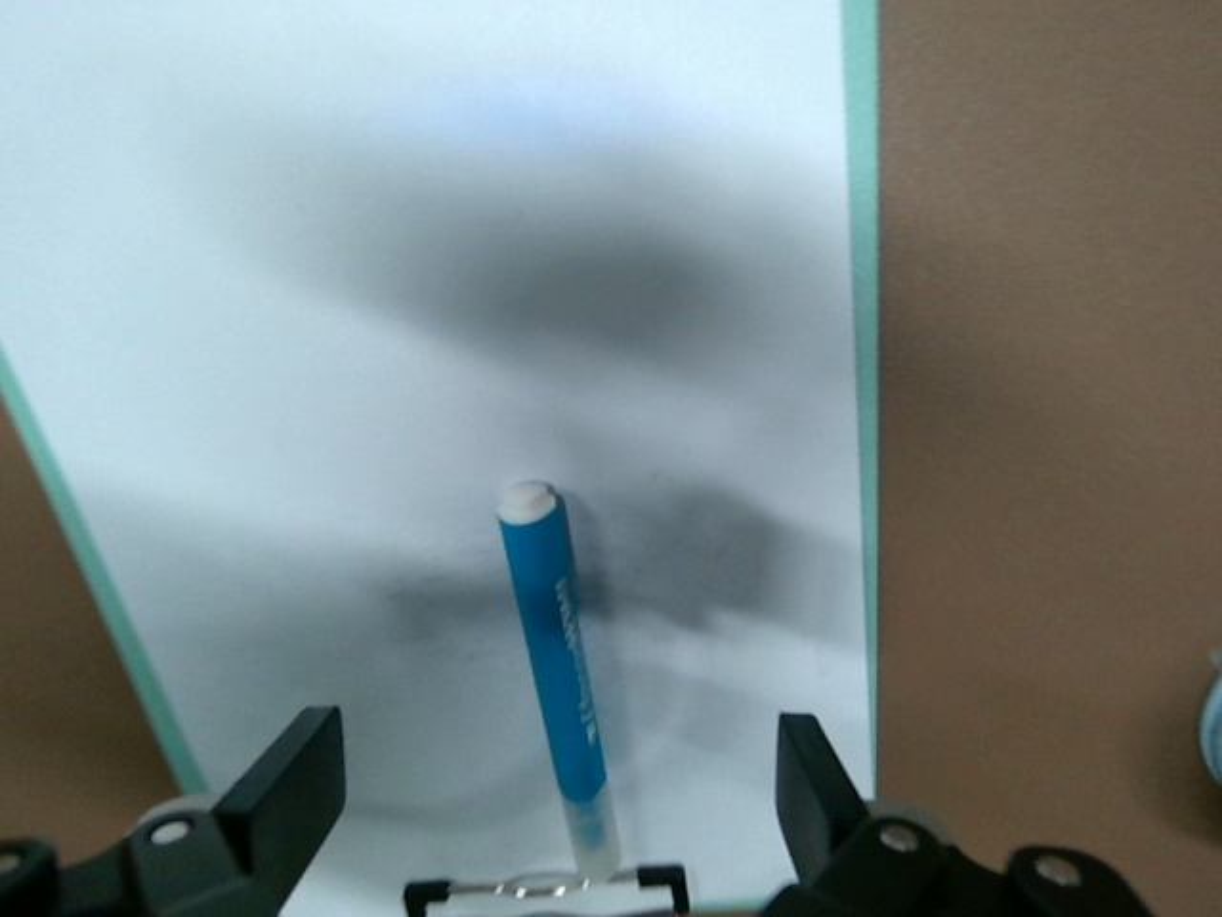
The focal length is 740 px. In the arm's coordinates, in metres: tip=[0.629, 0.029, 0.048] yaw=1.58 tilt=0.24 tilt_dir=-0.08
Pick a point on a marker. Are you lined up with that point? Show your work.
Marker: at (558, 660)
Going straight down, the gripper lands at: (576, 636)
Error right in the image ≈ -0.005 m
Error up in the image ≈ -0.006 m
Image right, in the arm's axes = (cos(yaw), sin(yaw)) = (cos(1.58), sin(1.58)) = (-0.009, 1.000)
Image up, in the arm's axes = (-sin(yaw), cos(yaw)) = (-1.000, -0.009)
Move = error right · image right + error up · image up = -0.005 · (-0.009, 1.000) + (-0.006) · (-1.000, -0.009) = (0.006, -0.005) m
New position = tip + move = (0.629, 0.029) + (0.006, -0.005) = (0.635, 0.024) m
Length of the move = √(0.006² + (-0.005)²) = 0.008 m
Lined up (within 0.02 m)? 0.008 < 0.02, so yes
